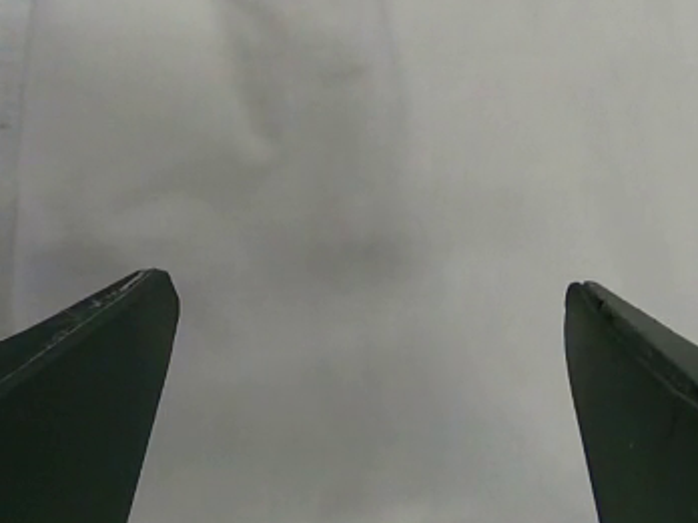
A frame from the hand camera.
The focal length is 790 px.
Guess how far the surface at (582,179) is from the lens.
(A) 479 mm
(B) 258 mm
Answer: B
More than 47 mm between the camera and the surface at (684,351)?
(A) Yes
(B) No
Answer: A
From this vantage point, how far off is the surface at (490,465)?
(A) 400 mm
(B) 164 mm
(C) 105 mm
(D) 256 mm
Answer: D
Check which of the surface at (588,331) and the surface at (476,135) is farther from the camera.
(A) the surface at (476,135)
(B) the surface at (588,331)
Answer: A
